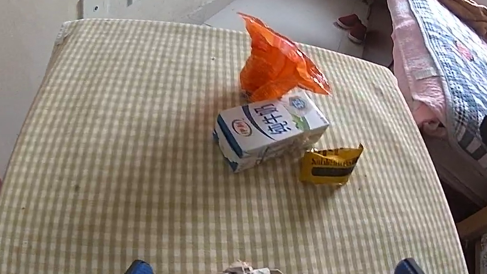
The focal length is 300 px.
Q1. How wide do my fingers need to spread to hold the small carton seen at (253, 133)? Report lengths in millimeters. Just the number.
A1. 58

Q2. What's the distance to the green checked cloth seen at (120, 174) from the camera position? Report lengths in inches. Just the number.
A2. 9.8

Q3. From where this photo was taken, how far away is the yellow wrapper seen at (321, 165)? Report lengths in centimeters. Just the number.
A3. 29.7

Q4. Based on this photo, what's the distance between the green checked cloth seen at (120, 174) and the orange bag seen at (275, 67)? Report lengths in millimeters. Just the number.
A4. 186

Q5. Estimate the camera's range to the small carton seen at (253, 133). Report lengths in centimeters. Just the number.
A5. 27.2

